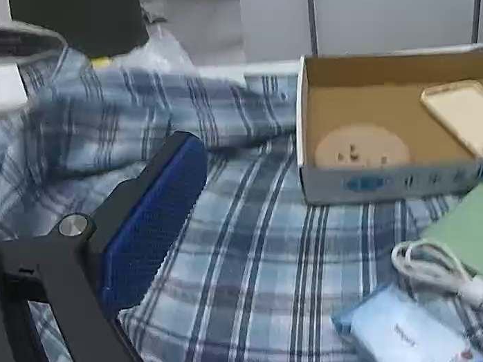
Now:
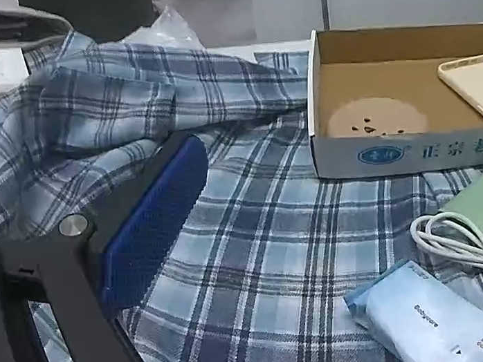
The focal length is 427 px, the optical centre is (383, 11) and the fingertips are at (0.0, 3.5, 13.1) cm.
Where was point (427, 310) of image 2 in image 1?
[405, 330]
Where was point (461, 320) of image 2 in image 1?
[436, 339]
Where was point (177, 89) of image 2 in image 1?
[172, 114]
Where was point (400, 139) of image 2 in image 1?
[383, 169]
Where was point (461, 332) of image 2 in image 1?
[436, 350]
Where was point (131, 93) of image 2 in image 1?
[128, 118]
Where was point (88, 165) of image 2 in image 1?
[89, 188]
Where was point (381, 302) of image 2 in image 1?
[364, 322]
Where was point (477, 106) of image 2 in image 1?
[458, 134]
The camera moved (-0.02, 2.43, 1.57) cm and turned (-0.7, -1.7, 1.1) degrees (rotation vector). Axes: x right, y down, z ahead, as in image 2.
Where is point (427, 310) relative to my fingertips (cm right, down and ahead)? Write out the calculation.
In image 1: (405, 330)
Lens distortion: too large to triangulate
Depth ≈ 15.9 cm
Right of the camera ≈ 2.0 cm
Down from the camera ≈ 13.7 cm
From the fingertips = (right, down, depth) - fingertips = (2.0, 13.7, 15.9) - (0.0, 3.5, 13.1) = (2.0, 10.2, 2.8) cm
Between the fingers? no
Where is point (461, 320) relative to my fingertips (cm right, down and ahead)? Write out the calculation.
In image 1: (436, 339)
Lens distortion: too large to triangulate
Depth ≈ 15.2 cm
Right of the camera ≈ 3.5 cm
Down from the camera ≈ 13.9 cm
From the fingertips = (right, down, depth) - fingertips = (3.5, 13.9, 15.2) - (0.0, 3.5, 13.1) = (3.5, 10.4, 2.1) cm
Between the fingers? no
